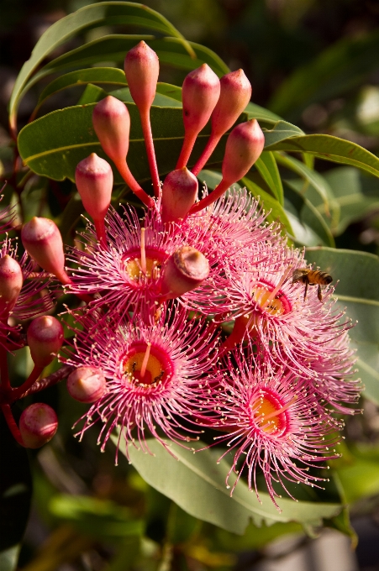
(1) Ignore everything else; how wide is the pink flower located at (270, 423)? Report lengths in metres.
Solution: Close to 0.048 m.
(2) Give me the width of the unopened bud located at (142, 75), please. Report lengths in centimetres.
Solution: About 1.0 cm across.
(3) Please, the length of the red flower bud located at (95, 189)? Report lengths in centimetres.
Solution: My estimate is 2.5 cm.
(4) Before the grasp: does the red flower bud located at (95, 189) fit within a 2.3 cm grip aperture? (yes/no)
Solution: yes
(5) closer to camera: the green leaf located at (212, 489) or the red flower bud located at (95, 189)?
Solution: The red flower bud is closest.
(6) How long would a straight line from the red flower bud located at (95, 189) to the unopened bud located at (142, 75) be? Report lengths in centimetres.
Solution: My estimate is 3.7 cm.
